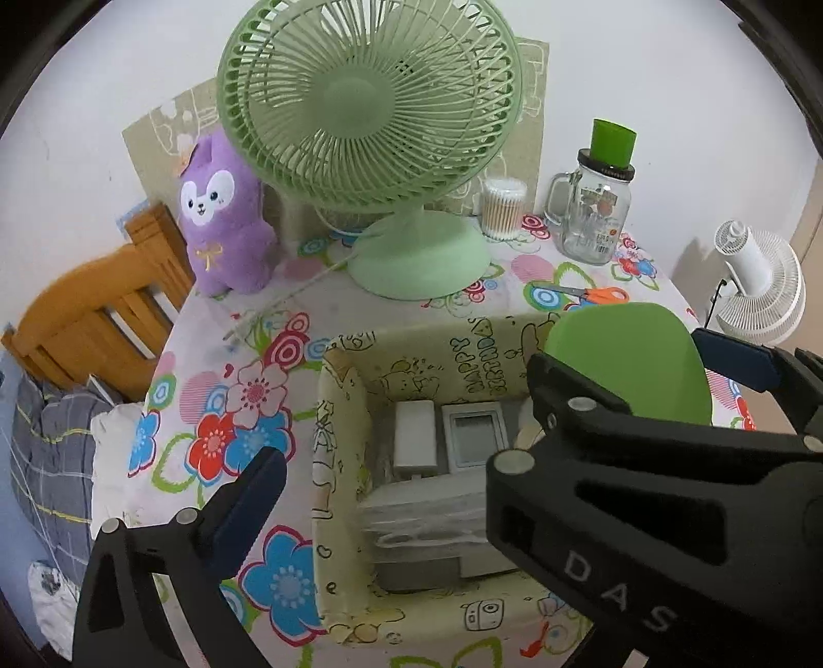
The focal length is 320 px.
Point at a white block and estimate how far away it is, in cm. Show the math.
Location: (415, 432)
Edges: (394, 438), (435, 437)
Span in the image = sqrt((435 - 394)**2 + (438 - 437)**2) = 41 px
Actual span ~ 2.5 cm
Depth = focal length * actual span / span in the image = 320 * 2.5 / 41 = 19.5 cm
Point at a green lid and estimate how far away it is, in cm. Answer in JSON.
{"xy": [612, 142], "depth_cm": 22.7}
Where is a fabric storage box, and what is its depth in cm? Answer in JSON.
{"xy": [458, 360], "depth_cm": 19.0}
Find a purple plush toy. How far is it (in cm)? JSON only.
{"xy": [230, 240], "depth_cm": 30.7}
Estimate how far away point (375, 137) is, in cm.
16.1
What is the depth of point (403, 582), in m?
0.168
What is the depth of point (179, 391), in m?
0.280
